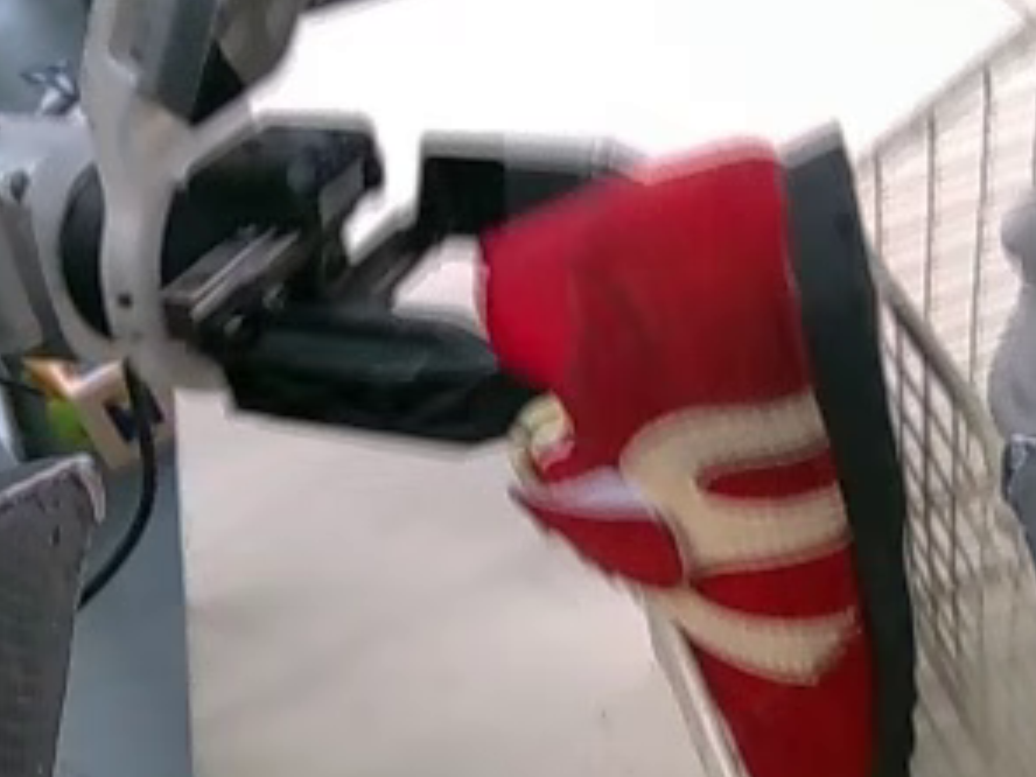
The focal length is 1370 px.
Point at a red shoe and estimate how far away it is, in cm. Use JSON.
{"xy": [694, 299], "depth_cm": 21.8}
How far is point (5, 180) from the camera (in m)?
0.328
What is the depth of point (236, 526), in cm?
47.2
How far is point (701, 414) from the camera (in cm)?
22.4
